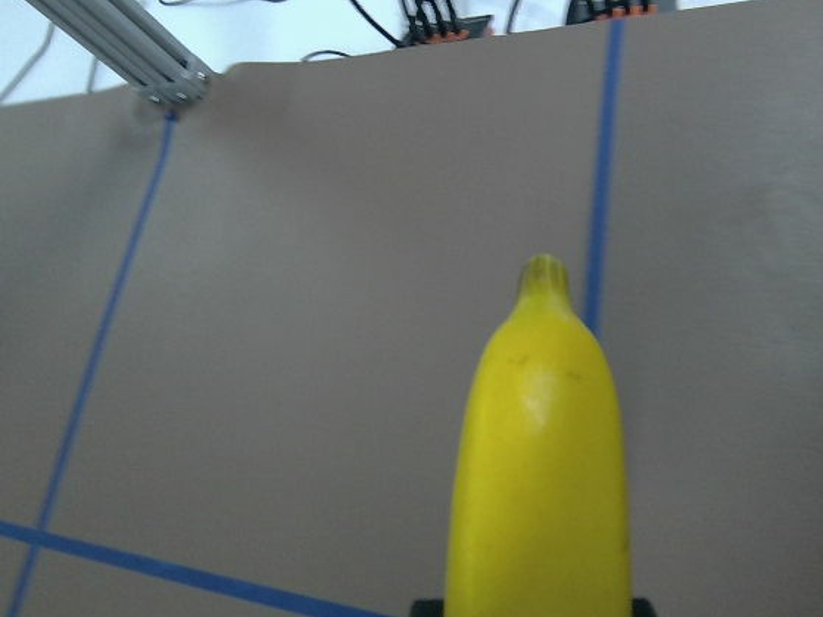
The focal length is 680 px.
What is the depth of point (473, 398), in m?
0.148
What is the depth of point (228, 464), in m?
0.499
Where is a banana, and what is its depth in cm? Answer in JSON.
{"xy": [538, 539], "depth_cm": 12.2}
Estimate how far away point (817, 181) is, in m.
0.381
